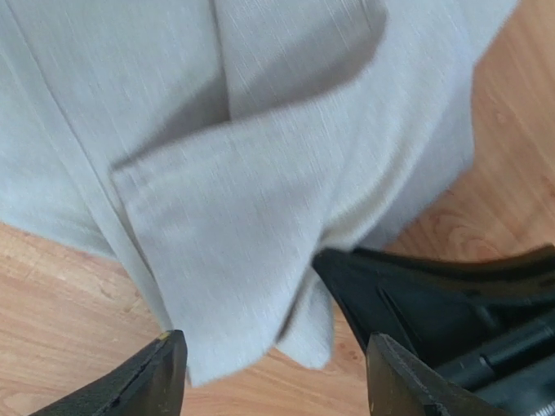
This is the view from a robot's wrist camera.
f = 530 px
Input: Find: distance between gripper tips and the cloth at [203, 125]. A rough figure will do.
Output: Distance is 0.13 m.
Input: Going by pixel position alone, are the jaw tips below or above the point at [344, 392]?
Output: The jaw tips appear above the point at [344, 392] in the image.
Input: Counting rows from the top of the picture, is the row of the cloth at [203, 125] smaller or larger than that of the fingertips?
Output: The row number is smaller for the cloth at [203, 125].
